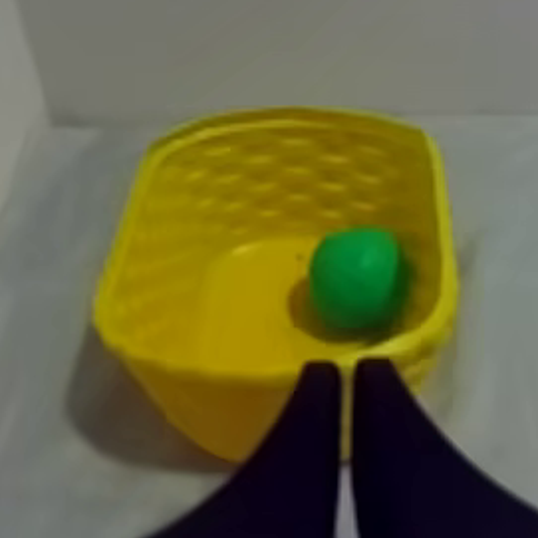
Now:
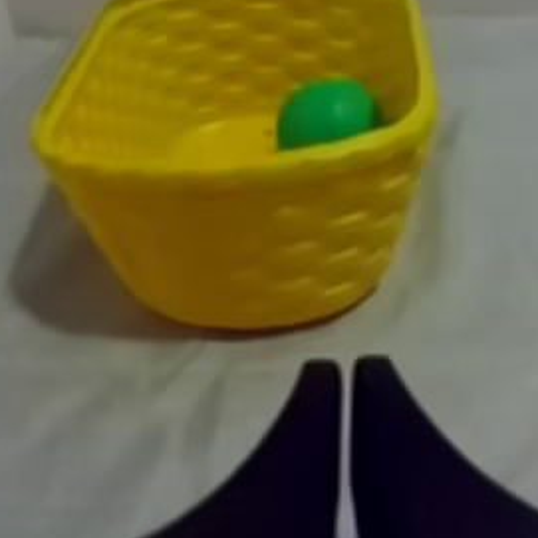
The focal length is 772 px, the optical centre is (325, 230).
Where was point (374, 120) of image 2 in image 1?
[398, 270]
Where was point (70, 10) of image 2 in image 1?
[104, 100]
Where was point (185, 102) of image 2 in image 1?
[222, 226]
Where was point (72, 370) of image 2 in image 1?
[132, 499]
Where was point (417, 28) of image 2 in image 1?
[441, 203]
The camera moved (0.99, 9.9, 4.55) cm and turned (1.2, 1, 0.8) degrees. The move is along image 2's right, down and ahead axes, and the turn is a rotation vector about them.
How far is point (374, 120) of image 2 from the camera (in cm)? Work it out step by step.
Match in image 1: (398, 270)
Lens distortion: small
With the camera's turn undone = (398, 270) rotated by (-1.2, -1, -0.8) degrees = (385, 285)
Disparity in y = 285 - 120 = 165 px
Pixels from centre = 285 - 230 = 55 px
Depth = (focal length · move down - pixels from centre · move ahead) / disparity = (772 · 9.9 - 55 · 4.55) / 165 = (7642.8 - 250.25) / 165 = 7392.55 / 165 = 44.8 cm
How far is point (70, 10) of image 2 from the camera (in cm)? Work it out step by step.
Match in image 1: (104, 100)
Lens distortion: too large to triangulate
Estimated depth ≈ 68.5 cm
